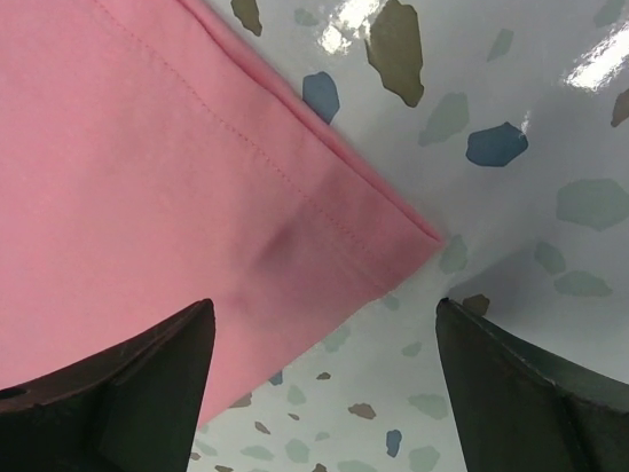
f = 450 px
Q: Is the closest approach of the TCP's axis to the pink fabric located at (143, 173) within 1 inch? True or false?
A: false
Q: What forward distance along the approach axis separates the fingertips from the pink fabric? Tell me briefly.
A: Still 1.7 inches.
